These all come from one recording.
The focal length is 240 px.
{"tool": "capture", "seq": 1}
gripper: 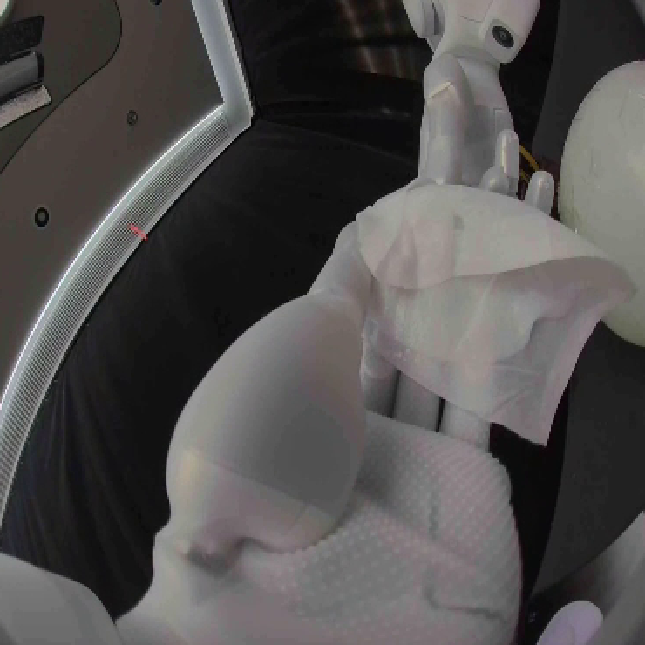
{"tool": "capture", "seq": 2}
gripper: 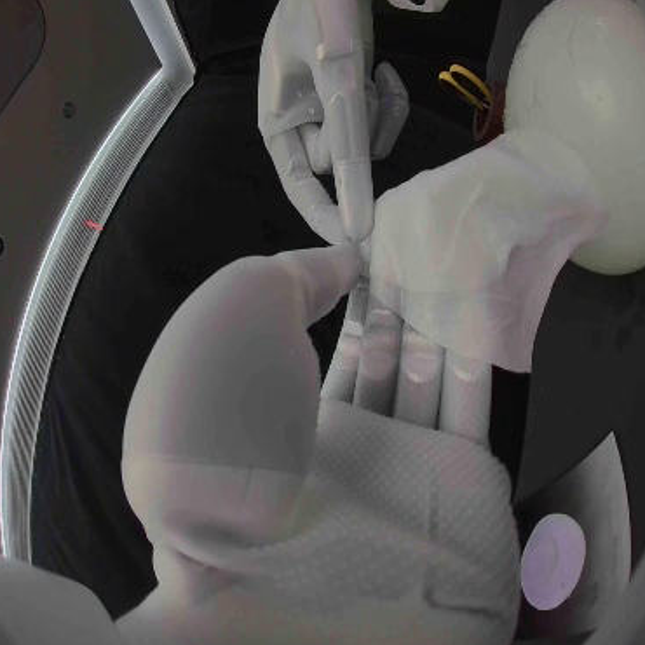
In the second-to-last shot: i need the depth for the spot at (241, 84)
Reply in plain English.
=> The depth is 1116 millimetres.
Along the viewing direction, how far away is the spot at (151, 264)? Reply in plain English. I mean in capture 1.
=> The camera is 964 millimetres from the spot at (151, 264).
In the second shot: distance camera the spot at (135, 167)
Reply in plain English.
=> Around 914 millimetres.
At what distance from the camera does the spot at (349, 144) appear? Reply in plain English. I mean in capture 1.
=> It's 1005 millimetres away.
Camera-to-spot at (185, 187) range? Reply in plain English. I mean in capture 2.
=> About 837 millimetres.
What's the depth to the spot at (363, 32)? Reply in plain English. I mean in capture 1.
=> The depth is 700 millimetres.
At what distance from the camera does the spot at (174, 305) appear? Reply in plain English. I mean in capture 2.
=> The camera is 730 millimetres from the spot at (174, 305).
